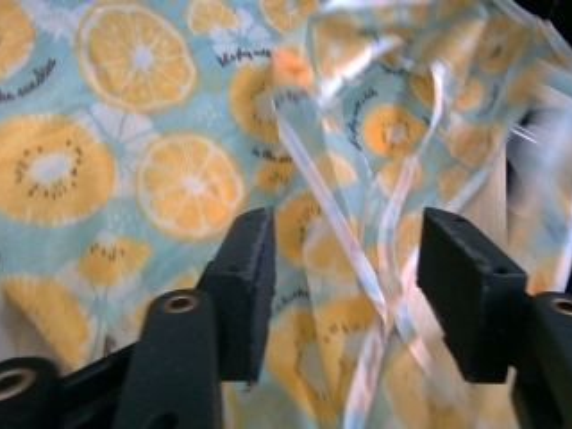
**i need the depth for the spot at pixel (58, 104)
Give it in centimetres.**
I'd say 16.7 cm.

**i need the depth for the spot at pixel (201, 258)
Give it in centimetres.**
I'd say 17.7 cm.

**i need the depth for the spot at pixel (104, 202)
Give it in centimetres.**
I'd say 16.5 cm.

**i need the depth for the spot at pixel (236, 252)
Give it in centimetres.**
I'd say 8.2 cm.

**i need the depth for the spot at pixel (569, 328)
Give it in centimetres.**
I'd say 5.8 cm.

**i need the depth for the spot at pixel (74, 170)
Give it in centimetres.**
I'd say 16.2 cm.

